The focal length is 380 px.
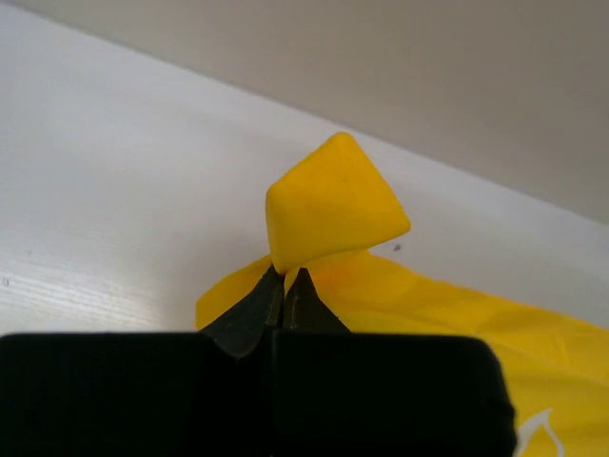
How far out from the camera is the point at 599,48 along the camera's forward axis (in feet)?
0.964

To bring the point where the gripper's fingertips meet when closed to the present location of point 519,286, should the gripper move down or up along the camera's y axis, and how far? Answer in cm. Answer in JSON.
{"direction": "down", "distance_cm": 6.3}

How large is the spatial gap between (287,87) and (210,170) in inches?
5.36

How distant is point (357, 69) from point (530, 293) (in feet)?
1.359

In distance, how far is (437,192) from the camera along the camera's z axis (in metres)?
0.516

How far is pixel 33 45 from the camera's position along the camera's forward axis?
37.9cm

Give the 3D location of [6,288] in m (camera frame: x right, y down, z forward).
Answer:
(-0.281, 0.053, 0.343)

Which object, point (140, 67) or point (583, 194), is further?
point (583, 194)

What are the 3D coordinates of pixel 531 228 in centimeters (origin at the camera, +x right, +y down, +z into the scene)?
(34.7, -0.5, 56.5)

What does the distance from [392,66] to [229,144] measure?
7.72 inches

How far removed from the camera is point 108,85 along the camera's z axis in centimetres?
39.7

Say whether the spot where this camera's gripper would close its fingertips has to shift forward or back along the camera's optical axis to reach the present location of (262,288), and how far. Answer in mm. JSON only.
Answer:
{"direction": "back", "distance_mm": 37}

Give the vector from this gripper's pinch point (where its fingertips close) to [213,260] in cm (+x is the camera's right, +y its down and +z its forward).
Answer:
(-9.4, 1.4, 25.6)

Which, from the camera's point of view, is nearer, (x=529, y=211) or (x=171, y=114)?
(x=171, y=114)

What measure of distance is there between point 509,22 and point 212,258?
13.64 inches

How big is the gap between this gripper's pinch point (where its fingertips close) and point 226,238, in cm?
27.7

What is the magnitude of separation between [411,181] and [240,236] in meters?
0.246

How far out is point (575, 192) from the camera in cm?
54.9

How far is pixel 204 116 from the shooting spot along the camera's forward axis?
425 mm

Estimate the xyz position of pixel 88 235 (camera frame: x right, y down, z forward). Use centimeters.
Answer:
(-21.8, 0.4, 37.1)

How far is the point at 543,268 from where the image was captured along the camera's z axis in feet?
1.844

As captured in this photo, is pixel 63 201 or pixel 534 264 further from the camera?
pixel 534 264

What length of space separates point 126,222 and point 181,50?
0.201 meters

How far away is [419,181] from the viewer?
0.509 metres

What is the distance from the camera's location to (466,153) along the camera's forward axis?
498mm
